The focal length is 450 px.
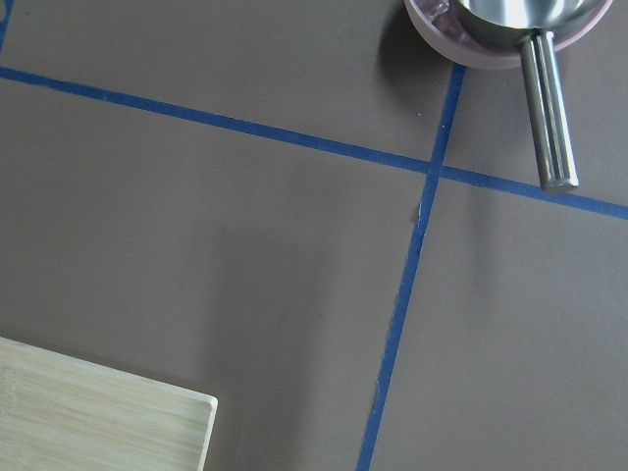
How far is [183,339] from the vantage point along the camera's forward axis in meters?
0.382

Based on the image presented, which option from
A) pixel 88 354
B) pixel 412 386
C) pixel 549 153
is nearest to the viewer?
pixel 549 153

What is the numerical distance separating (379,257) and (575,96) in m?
0.204

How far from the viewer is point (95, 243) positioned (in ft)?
1.288

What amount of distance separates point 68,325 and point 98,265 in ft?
0.191

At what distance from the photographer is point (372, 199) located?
14.72 inches

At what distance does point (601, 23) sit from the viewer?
365mm

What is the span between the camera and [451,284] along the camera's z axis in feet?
1.199

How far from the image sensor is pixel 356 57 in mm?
381

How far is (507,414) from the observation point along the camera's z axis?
0.357 meters

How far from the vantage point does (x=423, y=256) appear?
368 millimetres

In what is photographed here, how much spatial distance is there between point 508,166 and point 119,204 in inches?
12.91

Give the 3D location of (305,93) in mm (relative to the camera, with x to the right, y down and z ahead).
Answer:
(-8, -118, 383)

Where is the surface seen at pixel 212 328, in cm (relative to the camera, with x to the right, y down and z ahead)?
(-8.6, 7.9, 38.0)

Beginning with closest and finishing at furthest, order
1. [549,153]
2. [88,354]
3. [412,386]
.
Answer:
[549,153], [412,386], [88,354]

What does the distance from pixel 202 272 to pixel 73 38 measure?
0.240 m

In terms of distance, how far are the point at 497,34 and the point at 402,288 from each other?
0.637ft

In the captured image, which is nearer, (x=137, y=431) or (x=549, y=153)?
(x=549, y=153)

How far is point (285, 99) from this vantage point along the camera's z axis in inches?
15.12

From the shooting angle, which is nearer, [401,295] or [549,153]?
[549,153]

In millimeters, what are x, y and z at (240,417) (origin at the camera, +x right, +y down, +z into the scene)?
(-61, 151, 374)

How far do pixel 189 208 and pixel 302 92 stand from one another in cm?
13.7

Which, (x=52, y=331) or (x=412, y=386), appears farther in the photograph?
(x=52, y=331)
